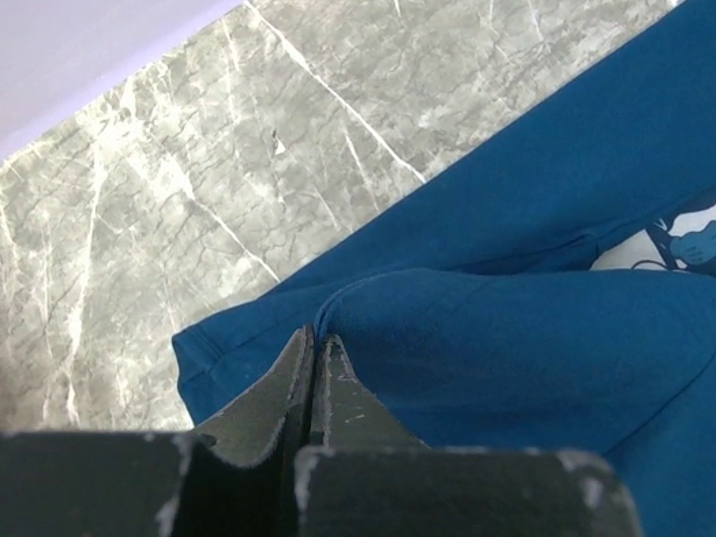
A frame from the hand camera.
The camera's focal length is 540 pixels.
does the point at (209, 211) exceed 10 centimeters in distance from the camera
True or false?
true
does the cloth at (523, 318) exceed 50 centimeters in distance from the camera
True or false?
false
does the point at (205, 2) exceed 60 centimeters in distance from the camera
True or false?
false
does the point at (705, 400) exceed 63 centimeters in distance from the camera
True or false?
false
